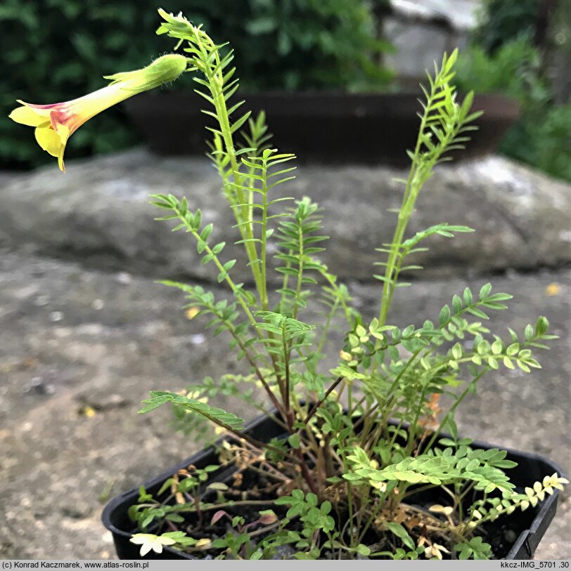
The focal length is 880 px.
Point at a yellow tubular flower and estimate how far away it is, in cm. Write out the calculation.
Pixel: (93, 104)
Edges: (36, 130), (185, 59)
Size in the image = √((185 − 36)² + (130 − 59)²) = 165 px
True size ≈ 4.1 cm
Depth = focal length × true size / size in the image = 880 × 4.1 / 165 = 21.9 cm
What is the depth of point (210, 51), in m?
0.222
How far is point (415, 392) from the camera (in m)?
0.258
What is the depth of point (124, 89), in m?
0.217
